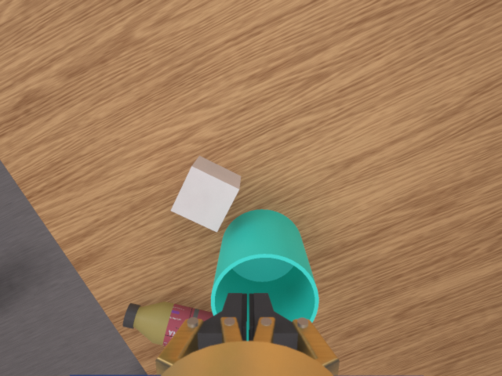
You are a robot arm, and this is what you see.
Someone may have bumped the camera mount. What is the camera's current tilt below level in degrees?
73

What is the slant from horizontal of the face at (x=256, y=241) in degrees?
90

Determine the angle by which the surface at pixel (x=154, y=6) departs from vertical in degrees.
90

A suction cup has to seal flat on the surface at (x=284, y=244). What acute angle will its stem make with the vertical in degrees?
90

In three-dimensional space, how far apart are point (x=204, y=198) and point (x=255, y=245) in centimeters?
8.0

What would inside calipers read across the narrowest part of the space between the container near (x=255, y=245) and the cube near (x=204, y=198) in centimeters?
1.6

